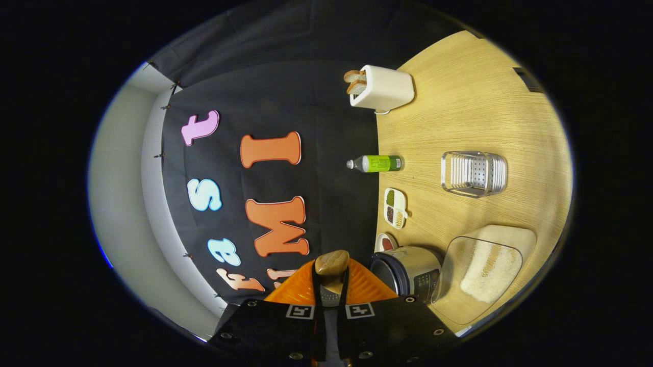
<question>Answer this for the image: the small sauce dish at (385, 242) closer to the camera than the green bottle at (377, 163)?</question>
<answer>No</answer>
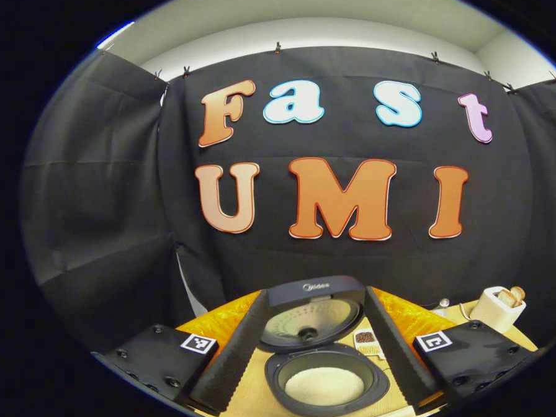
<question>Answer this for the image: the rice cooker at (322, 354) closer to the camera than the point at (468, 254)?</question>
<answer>Yes</answer>
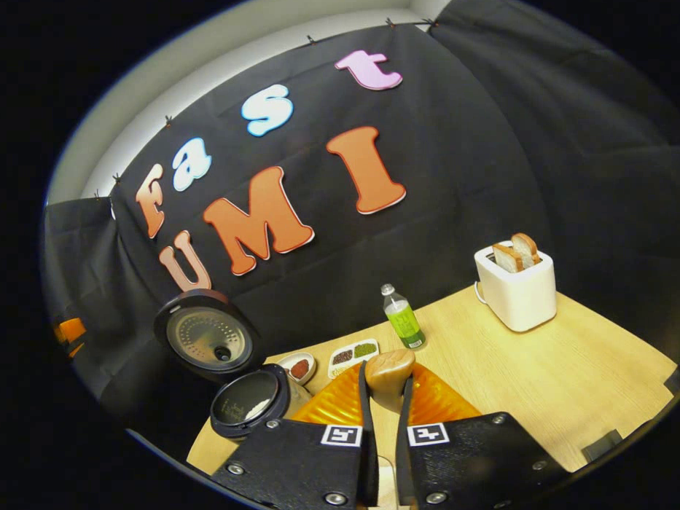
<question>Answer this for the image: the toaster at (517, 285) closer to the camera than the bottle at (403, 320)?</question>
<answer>Yes</answer>
